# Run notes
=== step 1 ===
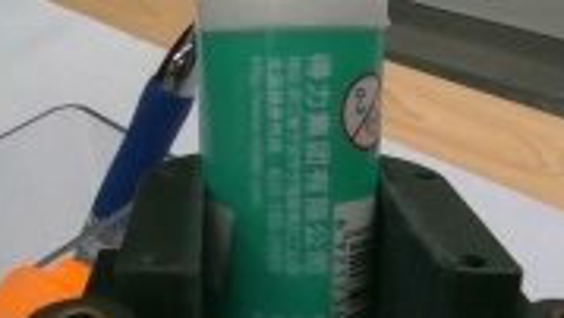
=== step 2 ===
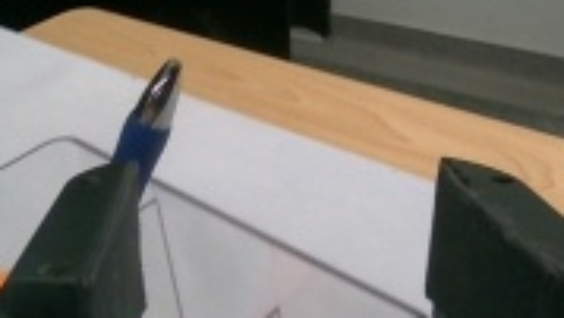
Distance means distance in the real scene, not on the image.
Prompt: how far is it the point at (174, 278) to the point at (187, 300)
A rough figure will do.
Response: It comes to 7 millimetres.

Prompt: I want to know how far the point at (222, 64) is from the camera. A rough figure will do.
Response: Approximately 504 millimetres.

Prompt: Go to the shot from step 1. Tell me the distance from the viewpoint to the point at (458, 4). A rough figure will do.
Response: Roughly 1706 millimetres.

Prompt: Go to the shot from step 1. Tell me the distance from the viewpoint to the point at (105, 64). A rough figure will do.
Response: Somewhere near 415 millimetres.

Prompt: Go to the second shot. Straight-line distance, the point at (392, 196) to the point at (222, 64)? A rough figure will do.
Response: 218 millimetres or so.

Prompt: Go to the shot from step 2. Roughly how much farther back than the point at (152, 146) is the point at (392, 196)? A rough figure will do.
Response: Around 159 millimetres deeper.

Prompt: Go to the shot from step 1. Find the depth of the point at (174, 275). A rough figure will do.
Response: 70 millimetres, roughly.

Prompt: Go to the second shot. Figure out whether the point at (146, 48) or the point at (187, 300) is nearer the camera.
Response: The point at (187, 300), it seems.

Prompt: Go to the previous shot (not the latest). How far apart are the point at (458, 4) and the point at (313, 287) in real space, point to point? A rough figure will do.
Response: Estimated: 1717 millimetres.

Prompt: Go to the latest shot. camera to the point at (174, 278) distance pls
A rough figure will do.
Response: I'd say 190 millimetres.

